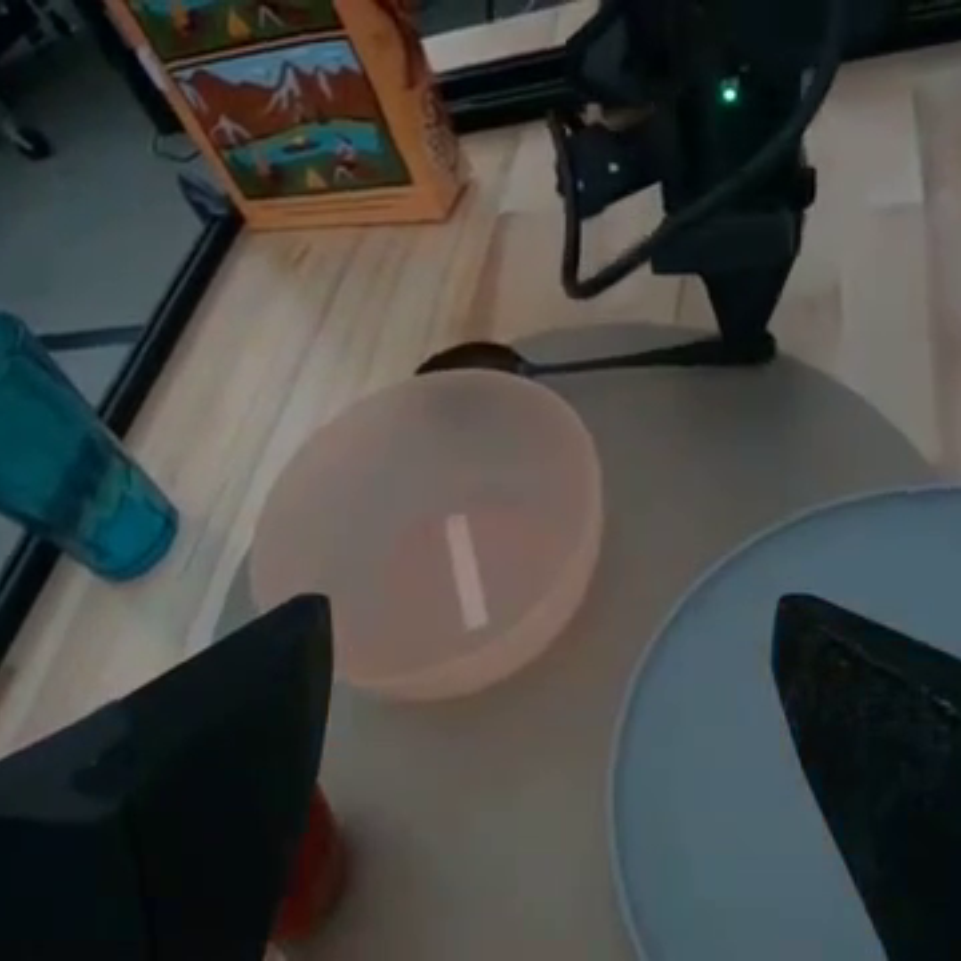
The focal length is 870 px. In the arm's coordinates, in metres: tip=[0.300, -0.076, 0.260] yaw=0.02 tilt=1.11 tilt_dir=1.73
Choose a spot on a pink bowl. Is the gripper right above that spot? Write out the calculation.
Pink bowl: pixel (436, 511)
Going straight down, the gripper lands: below the image
Error right in the image ≈ -0.110 m
Error up in the image ≈ 0.253 m
Image right, in the arm's axes = (cos(yaw), sin(yaw)) = (cos(0.02), sin(0.02)) = (1.000, 0.020)
Image up, in the arm's axes = (-sin(yaw), cos(yaw)) = (-0.020, 1.000)
Move = error right × image right + error up × image up = -0.110 × (1.000, 0.020) + 0.253 × (-0.020, 1.000) = (-0.115, 0.251) m
Goal = tip + move = (0.300, -0.076) + (-0.115, 0.251) = (0.185, 0.175) m
Length of the move = √((-0.115)² + 0.251²) = 0.276 m
Lined up (within 0.02 m)? 0.276 ≥ 0.02, so no
